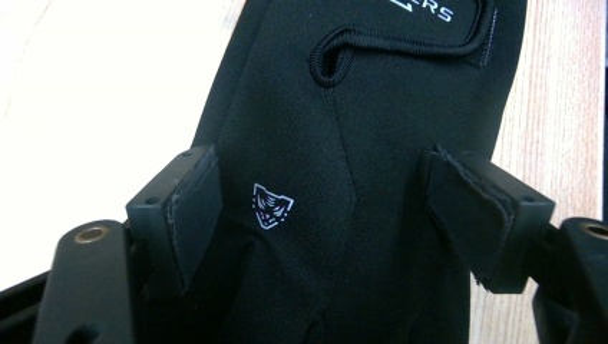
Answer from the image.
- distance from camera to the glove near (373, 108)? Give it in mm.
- 96 millimetres.
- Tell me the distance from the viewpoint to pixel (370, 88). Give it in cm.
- 9.7 centimetres.
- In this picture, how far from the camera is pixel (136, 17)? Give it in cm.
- 12.1 centimetres.
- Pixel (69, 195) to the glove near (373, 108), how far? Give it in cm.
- 10.6 centimetres.
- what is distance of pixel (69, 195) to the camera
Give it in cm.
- 10.6 centimetres.
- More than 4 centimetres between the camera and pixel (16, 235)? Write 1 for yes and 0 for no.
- 1
